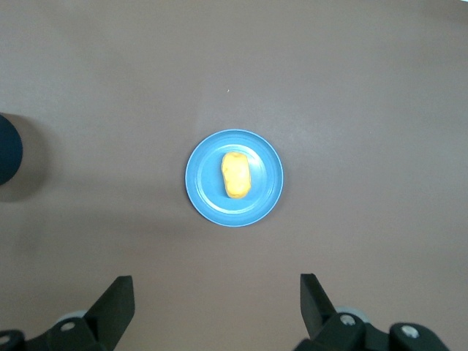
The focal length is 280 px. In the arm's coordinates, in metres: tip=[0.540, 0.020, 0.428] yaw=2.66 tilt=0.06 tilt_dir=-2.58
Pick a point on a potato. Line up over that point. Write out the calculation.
Potato: at (235, 175)
Spot straight below the gripper: (222, 192)
Gap right in the image: about 0.025 m
Gap up in the image: about 0.039 m
Image right, in the arm's axes = (cos(yaw), sin(yaw)) = (cos(2.66), sin(2.66)) = (-0.886, 0.463)
Image up, in the arm's axes = (-sin(yaw), cos(yaw)) = (-0.463, -0.886)
Move = gap right * image right + gap up * image up = 0.025 * (-0.886, 0.463) + 0.039 * (-0.463, -0.886) = (-0.040, -0.023) m
Target = tip + move = (0.540, 0.020) + (-0.040, -0.023) = (0.500, -0.003) m
Distance to move = sqrt((-0.040)^2 + (-0.023)^2) = 0.046 m
Lined up before moving (within 0.02 m)? 0.046 >= 0.02, so no
